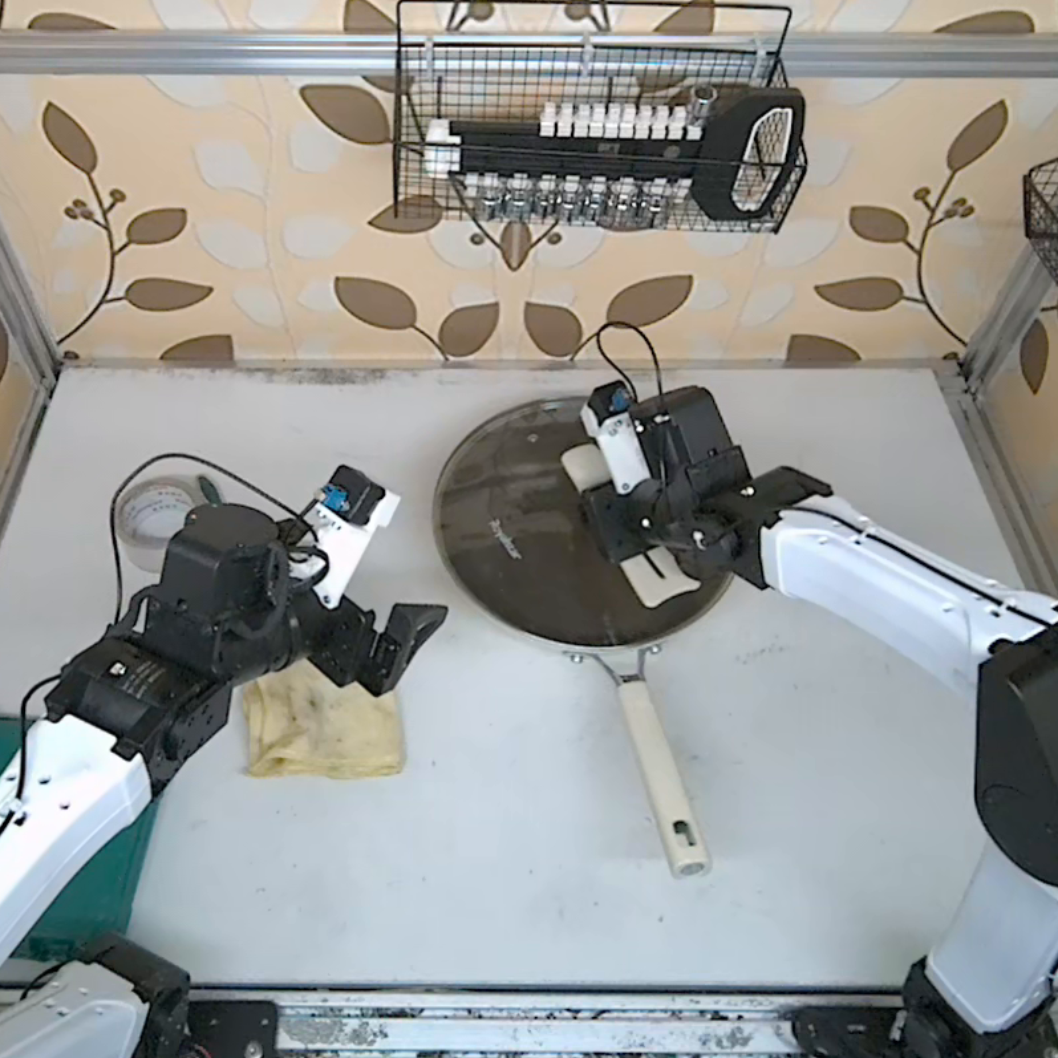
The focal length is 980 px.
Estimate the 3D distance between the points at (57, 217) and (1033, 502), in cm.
118.0
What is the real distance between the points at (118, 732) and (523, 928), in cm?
46.0
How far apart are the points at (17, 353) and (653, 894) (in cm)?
95.1
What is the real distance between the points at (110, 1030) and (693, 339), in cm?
95.7
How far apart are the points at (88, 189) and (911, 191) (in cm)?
90.1
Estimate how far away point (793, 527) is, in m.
0.63
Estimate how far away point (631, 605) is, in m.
0.86
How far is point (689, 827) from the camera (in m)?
0.75
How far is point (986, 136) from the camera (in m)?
1.02
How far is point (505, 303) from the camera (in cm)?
119.1
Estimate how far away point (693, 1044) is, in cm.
76.2
